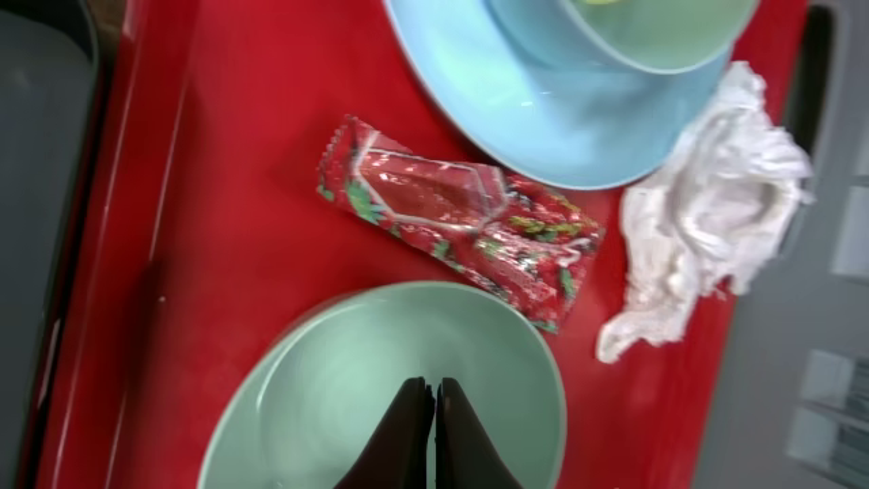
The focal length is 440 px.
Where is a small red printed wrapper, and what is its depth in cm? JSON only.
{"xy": [460, 218], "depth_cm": 17.6}
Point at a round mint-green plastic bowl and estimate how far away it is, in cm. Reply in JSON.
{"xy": [338, 394], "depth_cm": 16.0}
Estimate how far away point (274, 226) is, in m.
0.15
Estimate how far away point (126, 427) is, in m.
0.14
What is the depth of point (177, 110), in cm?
13.8
